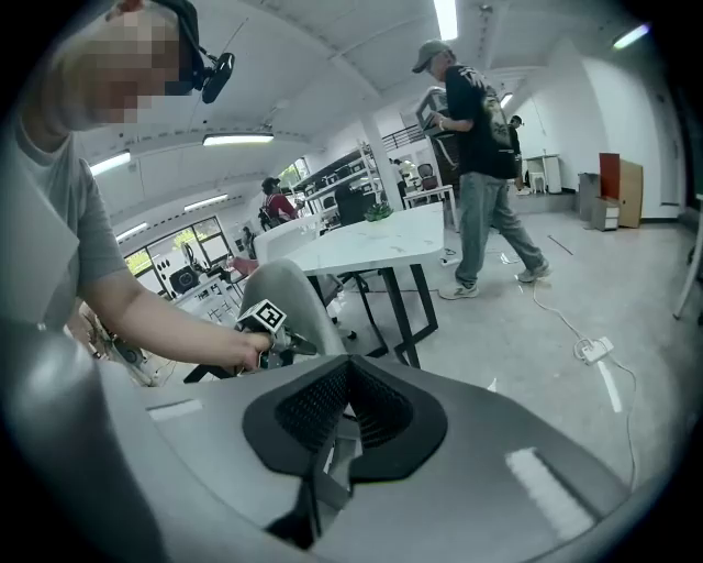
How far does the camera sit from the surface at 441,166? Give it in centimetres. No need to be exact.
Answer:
485 centimetres.
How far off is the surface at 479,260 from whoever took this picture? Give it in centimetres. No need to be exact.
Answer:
Looks like 104 centimetres.
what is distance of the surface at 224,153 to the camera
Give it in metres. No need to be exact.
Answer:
Looks like 2.35 metres.
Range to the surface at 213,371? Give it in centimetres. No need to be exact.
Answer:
Somewhere near 39 centimetres.
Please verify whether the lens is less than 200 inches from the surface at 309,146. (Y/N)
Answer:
Y
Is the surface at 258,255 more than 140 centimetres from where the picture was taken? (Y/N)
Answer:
N
